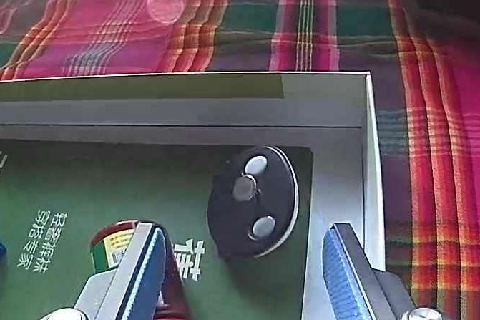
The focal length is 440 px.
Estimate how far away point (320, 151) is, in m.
0.198
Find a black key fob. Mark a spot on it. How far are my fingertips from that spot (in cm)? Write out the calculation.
Where the fingertips would meet: at (243, 246), depth: about 12.9 cm
Black key fob: at (255, 210), depth: about 16.1 cm
Forward = object depth - fingertip depth = 16.1 - 12.9 = 3.2 cm
Right of the fingertips: about 0.5 cm
Down from the fingertips: about -0.5 cm
Distance = sqrt(forward^2 + right^2 + down^2) = sqrt(3.2^2 + 0.5^2 + (-0.5)^2) = 3.3 cm
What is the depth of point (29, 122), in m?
0.235
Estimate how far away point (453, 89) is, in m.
0.218
